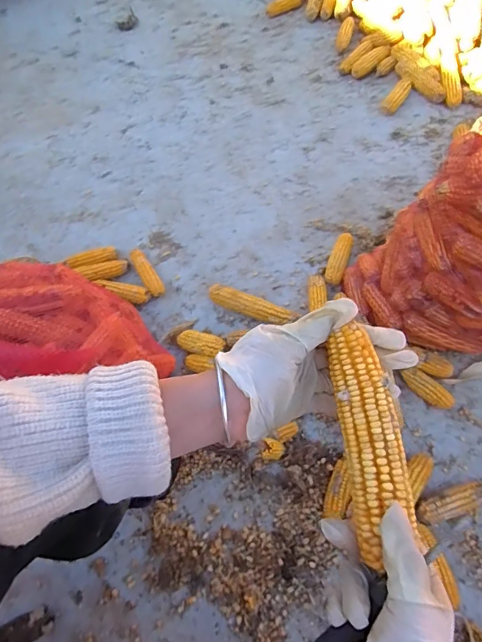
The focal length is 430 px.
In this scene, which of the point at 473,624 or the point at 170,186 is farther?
the point at 170,186

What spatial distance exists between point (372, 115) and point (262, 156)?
0.393 m

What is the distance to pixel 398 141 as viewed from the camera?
1.283 m

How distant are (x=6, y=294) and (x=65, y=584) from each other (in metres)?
0.531

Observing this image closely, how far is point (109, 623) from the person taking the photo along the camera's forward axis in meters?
0.737

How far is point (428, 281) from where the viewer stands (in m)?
0.764

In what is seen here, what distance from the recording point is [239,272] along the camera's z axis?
1.039m

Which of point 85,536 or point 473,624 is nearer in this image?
point 85,536

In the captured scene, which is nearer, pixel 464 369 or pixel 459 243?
pixel 459 243

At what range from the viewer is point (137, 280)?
39.89 inches

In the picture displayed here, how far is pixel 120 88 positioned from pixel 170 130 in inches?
10.30

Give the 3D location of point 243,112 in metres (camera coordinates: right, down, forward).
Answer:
(0.008, -0.638, 1.315)

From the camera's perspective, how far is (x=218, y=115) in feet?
4.283

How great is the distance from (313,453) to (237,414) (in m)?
0.559

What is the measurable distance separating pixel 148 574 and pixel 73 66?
4.865ft

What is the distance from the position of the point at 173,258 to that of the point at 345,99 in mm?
789

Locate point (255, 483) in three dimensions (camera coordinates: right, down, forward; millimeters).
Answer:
(26, 307, 824)

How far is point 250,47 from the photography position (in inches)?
58.84

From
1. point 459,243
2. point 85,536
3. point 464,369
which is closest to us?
point 85,536

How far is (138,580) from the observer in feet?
2.484

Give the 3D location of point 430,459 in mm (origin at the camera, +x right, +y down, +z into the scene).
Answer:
(353, 258, 824)

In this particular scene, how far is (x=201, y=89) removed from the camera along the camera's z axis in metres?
1.360

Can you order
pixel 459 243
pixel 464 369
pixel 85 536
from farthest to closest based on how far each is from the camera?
1. pixel 464 369
2. pixel 459 243
3. pixel 85 536
